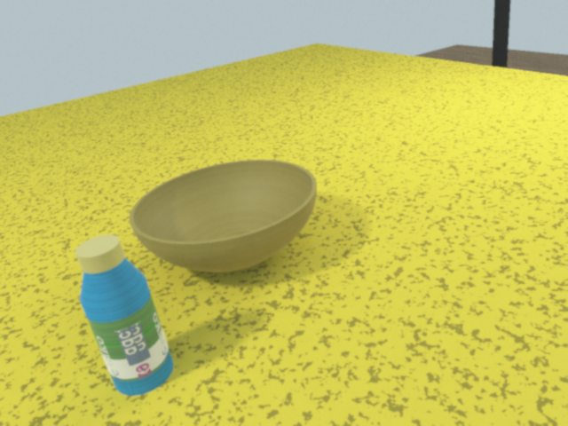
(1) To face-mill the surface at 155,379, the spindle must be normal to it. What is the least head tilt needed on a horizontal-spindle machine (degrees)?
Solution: 0
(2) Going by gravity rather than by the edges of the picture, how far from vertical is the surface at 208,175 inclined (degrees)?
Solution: 12
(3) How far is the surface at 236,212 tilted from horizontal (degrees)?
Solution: 37
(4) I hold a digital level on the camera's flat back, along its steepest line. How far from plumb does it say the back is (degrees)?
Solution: 27
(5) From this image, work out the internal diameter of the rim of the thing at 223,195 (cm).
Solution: 18.6
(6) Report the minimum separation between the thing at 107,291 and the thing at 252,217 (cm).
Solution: 5.9
